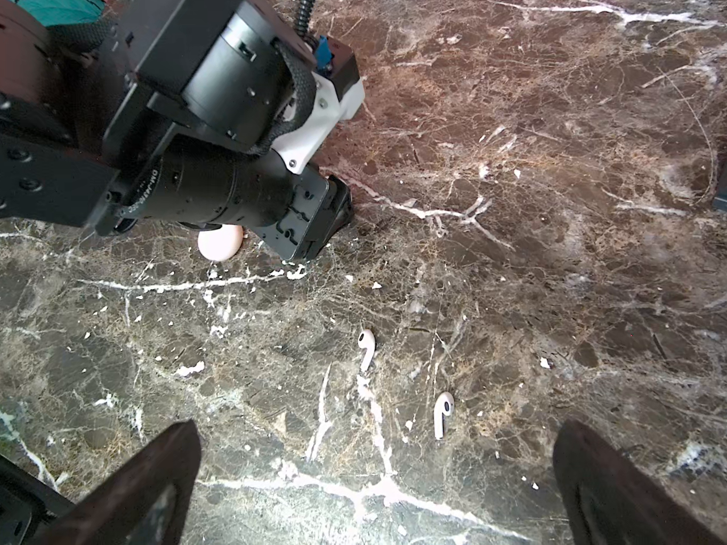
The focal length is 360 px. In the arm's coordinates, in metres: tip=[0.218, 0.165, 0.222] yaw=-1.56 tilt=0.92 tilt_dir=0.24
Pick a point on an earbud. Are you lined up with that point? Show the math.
Earbud: pixel (443, 404)
Spot straight below the gripper: (445, 420)
Error right in the image ≈ 0.000 m
Error up in the image ≈ 0.011 m
Image right, in the arm's axes = (cos(yaw), sin(yaw)) = (cos(-1.56), sin(-1.56)) = (0.011, -1.000)
Image up, in the arm's axes = (-sin(yaw), cos(yaw)) = (1.000, 0.011)
Move = error right × image right + error up × image up = 0.000 × (0.011, -1.000) + 0.011 × (1.000, 0.011) = (0.011, 0.000) m
Target = tip + move = (0.218, 0.165) + (0.011, 0.000) = (0.229, 0.165) m
Distance to move = √(0.011² + 0.000²) = 0.011 m
Lined up (within 0.02 m)? 0.011 < 0.02, so yes
